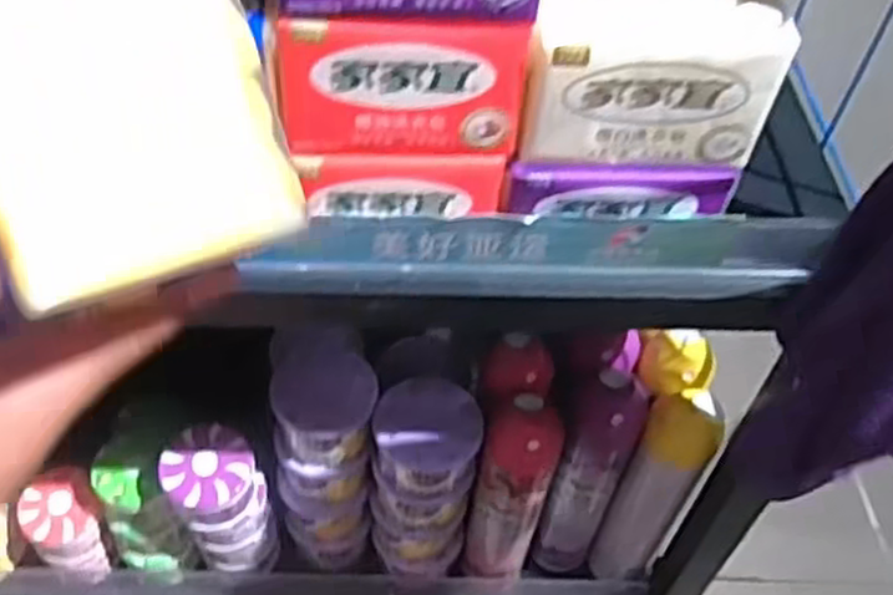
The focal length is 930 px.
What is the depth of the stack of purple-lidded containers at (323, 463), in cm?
73.2
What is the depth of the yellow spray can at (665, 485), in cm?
70.9
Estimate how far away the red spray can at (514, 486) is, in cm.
70.6
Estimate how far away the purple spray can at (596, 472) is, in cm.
72.4
